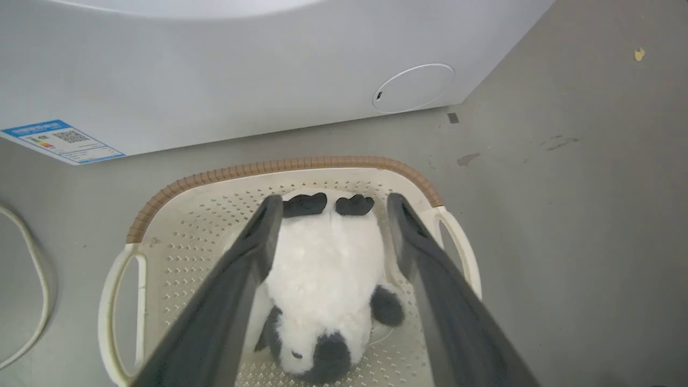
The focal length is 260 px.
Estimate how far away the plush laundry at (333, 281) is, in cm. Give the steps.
Physical size ≈ 12.8 cm
Opposite edges: (269, 299), (384, 268)
Size in the image = √((384 - 269)² + (299 - 268)²) = 119 px
Distance from the camera = focal length · physical size / size in the image = 260 · 12.8 / 119 = 28.0 cm
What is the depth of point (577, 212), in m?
0.426
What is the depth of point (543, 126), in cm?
46.9
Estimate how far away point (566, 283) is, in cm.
39.4
